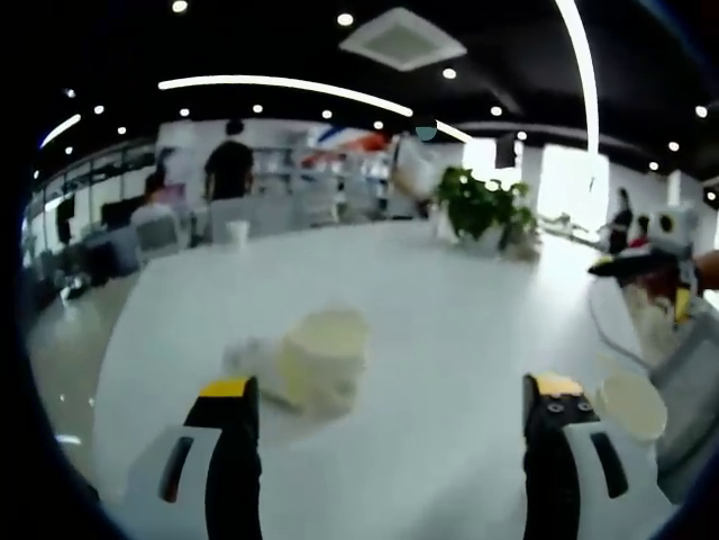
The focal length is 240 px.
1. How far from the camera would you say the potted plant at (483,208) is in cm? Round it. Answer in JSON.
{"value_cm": 70}
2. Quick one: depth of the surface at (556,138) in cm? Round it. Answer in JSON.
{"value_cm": 350}
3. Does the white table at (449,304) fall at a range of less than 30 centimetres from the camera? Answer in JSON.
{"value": false}
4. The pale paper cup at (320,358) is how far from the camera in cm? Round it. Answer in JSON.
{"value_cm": 17}
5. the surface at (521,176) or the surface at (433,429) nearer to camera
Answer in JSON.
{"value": "surface at (433,429)"}
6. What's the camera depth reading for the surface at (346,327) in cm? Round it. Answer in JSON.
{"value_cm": 21}
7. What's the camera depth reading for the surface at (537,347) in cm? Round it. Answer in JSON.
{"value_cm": 30}
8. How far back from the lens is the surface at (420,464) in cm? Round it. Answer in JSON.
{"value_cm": 15}
